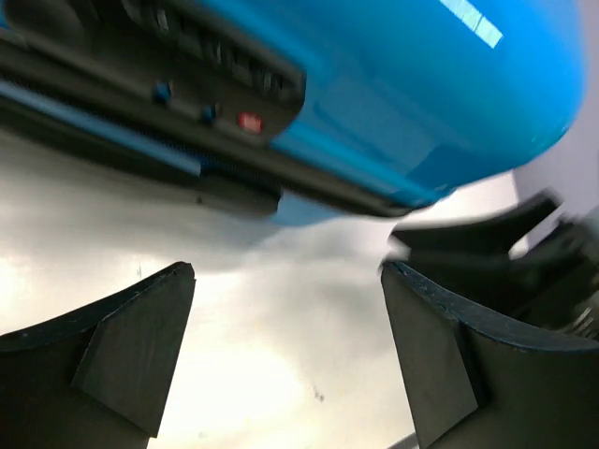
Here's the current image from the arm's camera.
Of the spot at pixel (265, 18) and the spot at pixel (246, 257), the one in front from the camera's view is the spot at pixel (265, 18).
Of the spot at pixel (395, 322) and the spot at pixel (226, 394), the one in front from the camera's view is the spot at pixel (395, 322).
Of the spot at pixel (163, 384) and the spot at pixel (104, 252), the one in front from the camera's view is the spot at pixel (163, 384).
Relative to the camera, the spot at pixel (522, 211) sits at a depth of 27.7 centimetres.
The actual distance between the spot at pixel (104, 252) and the spot at pixel (226, 394) is close to 13.7 centimetres.
